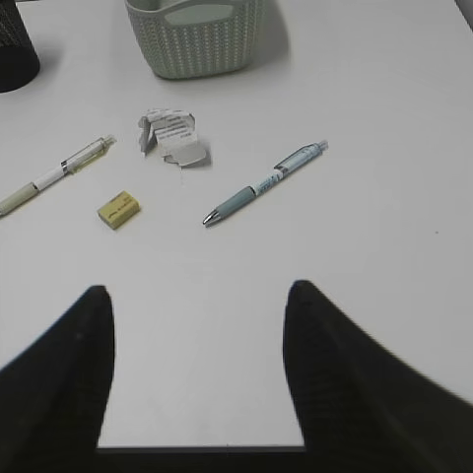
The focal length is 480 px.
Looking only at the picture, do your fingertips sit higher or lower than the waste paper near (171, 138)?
Lower.
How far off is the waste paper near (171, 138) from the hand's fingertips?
About 346mm.
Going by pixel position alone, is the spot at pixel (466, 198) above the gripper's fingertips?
Yes.
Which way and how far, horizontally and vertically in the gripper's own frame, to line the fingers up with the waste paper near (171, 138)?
20mm to the left and 46mm down.
